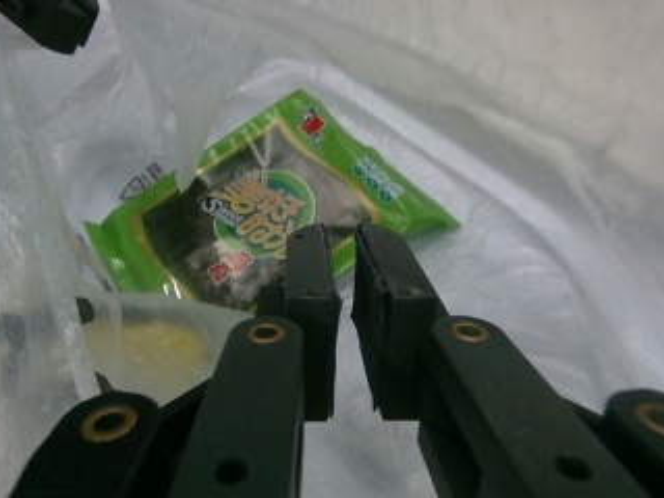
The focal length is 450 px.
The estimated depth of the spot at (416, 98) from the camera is 26.9 cm.
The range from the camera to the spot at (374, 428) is 18.1 cm.
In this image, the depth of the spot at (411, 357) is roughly 7.9 cm.
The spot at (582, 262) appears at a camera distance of 20.7 cm.
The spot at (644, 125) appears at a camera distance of 24.3 cm.
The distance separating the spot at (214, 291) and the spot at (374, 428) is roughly 9.0 cm.
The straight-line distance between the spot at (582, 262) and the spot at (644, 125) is 9.5 cm.
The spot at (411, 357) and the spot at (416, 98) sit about 22.2 cm from each other.
